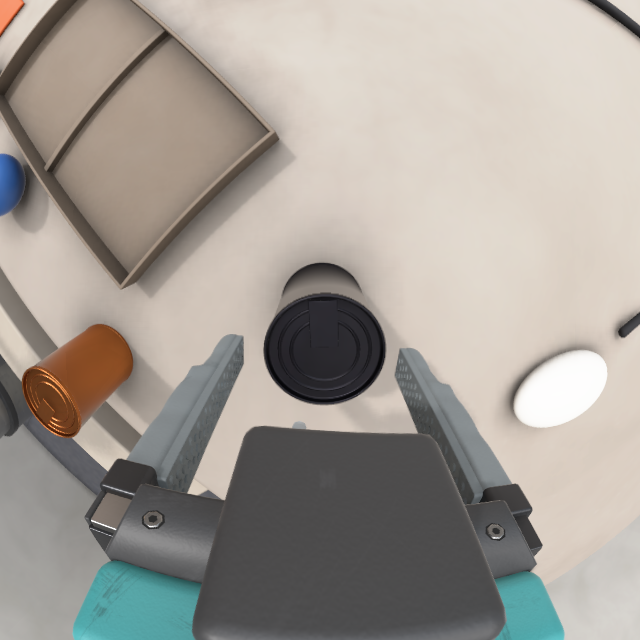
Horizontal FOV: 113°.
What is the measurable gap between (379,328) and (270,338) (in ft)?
0.178

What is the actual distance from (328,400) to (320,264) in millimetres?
101

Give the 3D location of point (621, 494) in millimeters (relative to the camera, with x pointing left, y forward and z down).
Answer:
(-606, 381, 351)

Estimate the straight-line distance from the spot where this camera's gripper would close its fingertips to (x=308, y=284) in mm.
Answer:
40

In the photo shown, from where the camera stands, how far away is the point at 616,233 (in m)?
0.222

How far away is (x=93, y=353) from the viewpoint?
21.2 cm

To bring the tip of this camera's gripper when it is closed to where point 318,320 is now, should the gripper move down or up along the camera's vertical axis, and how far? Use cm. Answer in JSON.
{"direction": "up", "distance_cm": 1.9}

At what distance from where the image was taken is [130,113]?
186mm

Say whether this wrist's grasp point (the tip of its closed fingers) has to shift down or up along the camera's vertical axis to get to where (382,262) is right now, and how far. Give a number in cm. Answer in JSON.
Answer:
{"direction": "up", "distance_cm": 6.2}

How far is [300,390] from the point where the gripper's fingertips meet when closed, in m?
0.022

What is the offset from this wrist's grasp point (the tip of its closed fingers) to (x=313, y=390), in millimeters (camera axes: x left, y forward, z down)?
(4, 4, 19)

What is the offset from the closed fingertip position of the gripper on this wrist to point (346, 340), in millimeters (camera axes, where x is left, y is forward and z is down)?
(-13, -6, -9)

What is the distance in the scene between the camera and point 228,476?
30.8 centimetres

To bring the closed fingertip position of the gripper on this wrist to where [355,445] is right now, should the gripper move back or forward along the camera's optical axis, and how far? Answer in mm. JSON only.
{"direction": "back", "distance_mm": 122}

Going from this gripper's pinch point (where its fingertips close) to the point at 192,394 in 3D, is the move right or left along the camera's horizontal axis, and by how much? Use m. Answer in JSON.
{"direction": "left", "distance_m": 0.045}

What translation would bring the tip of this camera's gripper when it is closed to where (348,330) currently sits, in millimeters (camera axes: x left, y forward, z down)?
(-14, -7, -14)

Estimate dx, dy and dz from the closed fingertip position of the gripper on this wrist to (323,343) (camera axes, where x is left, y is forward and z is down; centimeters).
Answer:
(-0.1, -0.7, -0.7)

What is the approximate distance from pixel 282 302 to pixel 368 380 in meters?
0.063

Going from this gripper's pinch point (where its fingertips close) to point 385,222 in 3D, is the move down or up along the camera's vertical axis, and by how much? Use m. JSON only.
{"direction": "up", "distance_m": 0.090}

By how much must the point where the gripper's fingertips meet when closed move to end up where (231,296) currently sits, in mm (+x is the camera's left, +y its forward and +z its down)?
(68, 75, -37)
